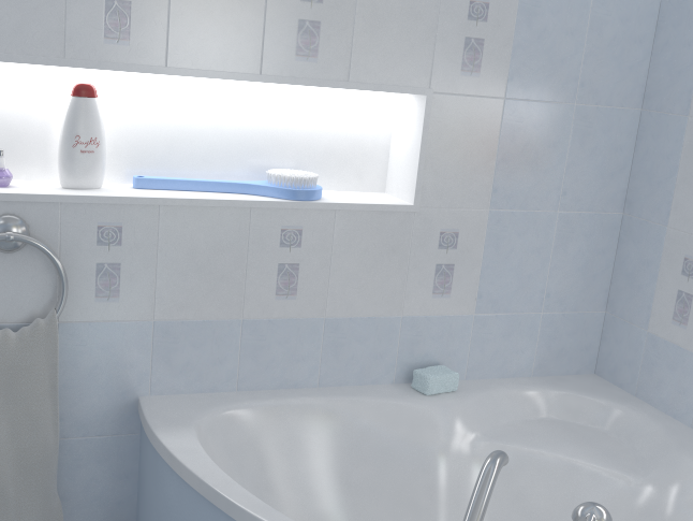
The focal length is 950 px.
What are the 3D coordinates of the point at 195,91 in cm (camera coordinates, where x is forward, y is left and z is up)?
(267, 42, 47)

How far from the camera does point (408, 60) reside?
8.83 feet

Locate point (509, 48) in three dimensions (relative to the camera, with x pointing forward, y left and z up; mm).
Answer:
(2805, -472, 614)

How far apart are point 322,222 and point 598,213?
3.12 feet

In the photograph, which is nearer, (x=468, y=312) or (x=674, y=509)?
(x=674, y=509)

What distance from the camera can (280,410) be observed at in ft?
8.89

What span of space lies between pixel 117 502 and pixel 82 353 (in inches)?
18.2

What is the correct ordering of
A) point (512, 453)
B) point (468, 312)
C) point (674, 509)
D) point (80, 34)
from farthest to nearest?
point (468, 312) > point (512, 453) > point (674, 509) > point (80, 34)

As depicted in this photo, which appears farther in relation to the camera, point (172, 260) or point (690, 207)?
point (690, 207)

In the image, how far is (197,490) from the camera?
2.19 meters

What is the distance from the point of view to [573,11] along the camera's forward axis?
9.38 feet

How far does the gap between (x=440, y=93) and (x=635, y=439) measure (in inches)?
46.6

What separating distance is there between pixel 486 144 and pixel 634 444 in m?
1.00

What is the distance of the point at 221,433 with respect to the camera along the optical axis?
8.47 ft

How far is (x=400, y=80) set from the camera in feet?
8.85

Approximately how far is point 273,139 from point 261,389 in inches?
28.8

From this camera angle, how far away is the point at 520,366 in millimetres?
3107

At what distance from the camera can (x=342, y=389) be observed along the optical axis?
2.84 metres

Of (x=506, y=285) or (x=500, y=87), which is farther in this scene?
(x=506, y=285)

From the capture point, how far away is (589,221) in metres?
3.07

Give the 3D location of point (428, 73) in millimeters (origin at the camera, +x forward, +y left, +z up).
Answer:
(2725, -232, 528)

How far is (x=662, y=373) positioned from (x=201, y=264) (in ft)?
4.76

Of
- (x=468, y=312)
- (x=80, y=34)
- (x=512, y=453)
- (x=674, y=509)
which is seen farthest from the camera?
(x=468, y=312)
